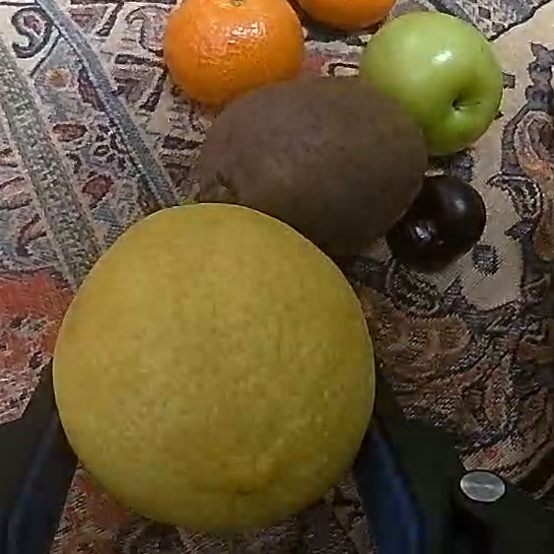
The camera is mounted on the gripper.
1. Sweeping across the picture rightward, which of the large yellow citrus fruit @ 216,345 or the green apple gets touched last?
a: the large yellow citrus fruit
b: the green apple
b: the green apple
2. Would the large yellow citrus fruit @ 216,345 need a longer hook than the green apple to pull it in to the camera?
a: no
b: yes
a: no
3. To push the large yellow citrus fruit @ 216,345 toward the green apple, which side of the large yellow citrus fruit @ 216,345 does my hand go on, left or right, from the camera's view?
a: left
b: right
a: left
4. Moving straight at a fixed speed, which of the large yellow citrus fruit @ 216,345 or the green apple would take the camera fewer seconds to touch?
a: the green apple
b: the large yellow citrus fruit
b: the large yellow citrus fruit
